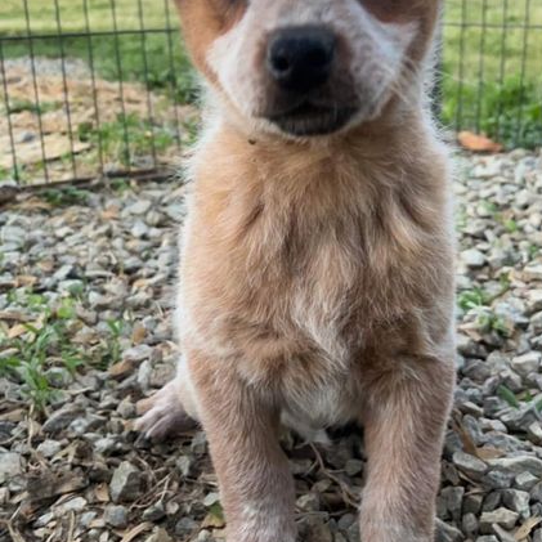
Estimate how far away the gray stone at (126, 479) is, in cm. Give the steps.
Opposite edges: (126, 460), (126, 503)
Real size ≈ 2.0 cm
Apparent size = 503 - 460 = 43 px
Focal length ≈ 800 px
Distance from the camera = focal length * real size / apparent size = 800 * 2.0 / 43 = 37.2 cm
